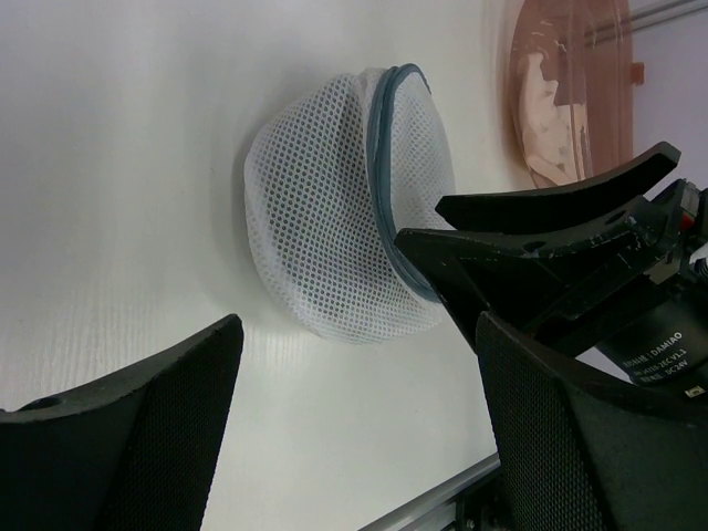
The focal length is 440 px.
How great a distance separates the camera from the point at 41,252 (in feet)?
0.71

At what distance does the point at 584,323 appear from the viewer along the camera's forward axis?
0.18 metres

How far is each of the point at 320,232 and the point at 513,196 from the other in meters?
0.12

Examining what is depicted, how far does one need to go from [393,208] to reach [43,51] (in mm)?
199

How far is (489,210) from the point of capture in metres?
0.25

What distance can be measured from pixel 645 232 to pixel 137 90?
26.6 cm

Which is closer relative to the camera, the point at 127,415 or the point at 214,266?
the point at 127,415

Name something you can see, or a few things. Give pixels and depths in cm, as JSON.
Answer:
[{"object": "laundry bag", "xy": [332, 221], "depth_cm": 27.1}]

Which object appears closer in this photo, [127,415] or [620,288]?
[127,415]

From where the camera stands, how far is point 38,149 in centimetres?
21.5

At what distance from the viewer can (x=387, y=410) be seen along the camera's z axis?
16.59 inches

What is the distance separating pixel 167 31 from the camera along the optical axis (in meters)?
0.26

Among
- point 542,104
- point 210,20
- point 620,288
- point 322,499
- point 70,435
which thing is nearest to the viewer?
point 70,435

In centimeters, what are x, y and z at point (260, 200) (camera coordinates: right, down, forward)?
(-6.1, -4.1, 26.6)

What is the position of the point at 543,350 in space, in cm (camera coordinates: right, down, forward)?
(4.6, 2.1, 10.8)

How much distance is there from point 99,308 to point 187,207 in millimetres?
78

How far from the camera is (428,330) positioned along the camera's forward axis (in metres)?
0.47

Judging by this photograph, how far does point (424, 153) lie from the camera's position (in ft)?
0.97
